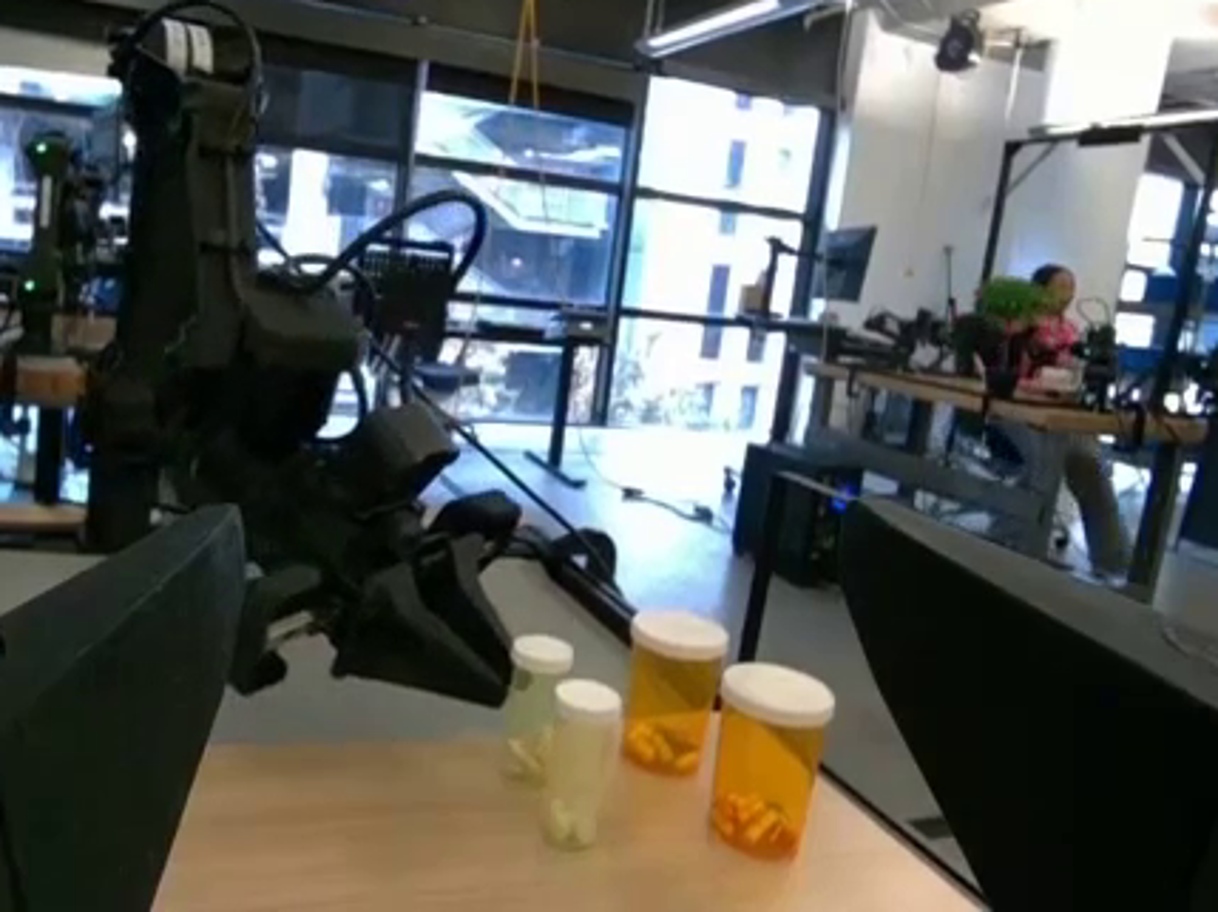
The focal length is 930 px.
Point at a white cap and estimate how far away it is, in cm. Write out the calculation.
Location: (782, 697)
Edge pixels: (721, 680), (833, 712)
Apparent size = sqrt((833 - 721)**2 + (712 - 680)**2) = 116 px
Actual size ~ 4.6 cm
Depth = focal length * actual size / apparent size = 930 * 4.6 / 116 = 36.9 cm
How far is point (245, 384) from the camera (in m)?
0.451
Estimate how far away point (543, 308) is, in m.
3.871
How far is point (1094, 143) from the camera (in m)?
3.426
